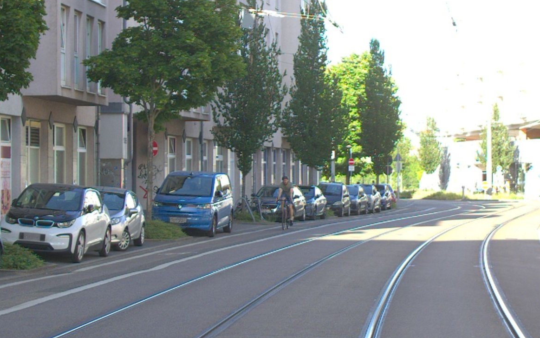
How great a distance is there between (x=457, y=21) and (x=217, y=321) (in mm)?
24980

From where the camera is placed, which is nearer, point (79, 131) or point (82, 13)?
point (82, 13)

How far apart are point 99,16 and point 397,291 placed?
2545cm

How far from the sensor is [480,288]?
22.6 m

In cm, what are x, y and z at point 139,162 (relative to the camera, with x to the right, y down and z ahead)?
(-434, -20, 5290)

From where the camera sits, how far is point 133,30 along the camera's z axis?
2081 inches

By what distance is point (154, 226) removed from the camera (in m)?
40.3

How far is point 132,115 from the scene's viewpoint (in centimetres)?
5275

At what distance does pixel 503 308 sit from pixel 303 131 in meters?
54.0

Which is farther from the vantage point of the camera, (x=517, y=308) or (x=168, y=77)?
(x=168, y=77)

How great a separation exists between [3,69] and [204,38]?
1370cm

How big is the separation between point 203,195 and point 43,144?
17.4 ft

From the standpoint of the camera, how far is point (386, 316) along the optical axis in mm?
18030

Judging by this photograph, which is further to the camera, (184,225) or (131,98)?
(131,98)

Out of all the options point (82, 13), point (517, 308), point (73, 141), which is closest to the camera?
point (517, 308)

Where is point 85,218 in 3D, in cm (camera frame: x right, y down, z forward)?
(-383, 102, 3294)

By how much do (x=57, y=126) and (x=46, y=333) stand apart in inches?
1184

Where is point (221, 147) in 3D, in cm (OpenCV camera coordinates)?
(-202, -91, 6640)

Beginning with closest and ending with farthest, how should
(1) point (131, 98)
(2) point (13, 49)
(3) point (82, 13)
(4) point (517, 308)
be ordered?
(4) point (517, 308)
(2) point (13, 49)
(3) point (82, 13)
(1) point (131, 98)

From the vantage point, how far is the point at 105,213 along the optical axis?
34.0 metres

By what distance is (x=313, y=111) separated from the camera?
72.7 meters

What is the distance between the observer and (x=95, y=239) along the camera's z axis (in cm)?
3322

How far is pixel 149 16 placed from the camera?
4576 centimetres
